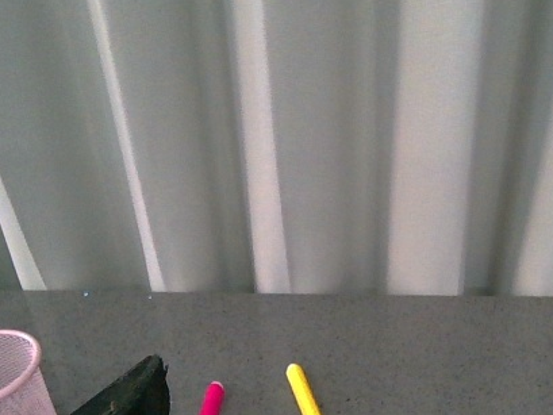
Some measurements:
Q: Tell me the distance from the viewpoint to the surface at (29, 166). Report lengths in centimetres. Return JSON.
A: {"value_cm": 63.4}
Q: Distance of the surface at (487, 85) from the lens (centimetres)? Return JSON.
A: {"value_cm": 54.3}
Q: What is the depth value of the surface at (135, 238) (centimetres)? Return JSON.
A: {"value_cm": 69.9}
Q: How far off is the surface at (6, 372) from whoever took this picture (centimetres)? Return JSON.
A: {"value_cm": 44.8}
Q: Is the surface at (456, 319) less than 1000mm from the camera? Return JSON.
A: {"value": true}
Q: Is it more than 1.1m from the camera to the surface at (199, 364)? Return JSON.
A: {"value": false}
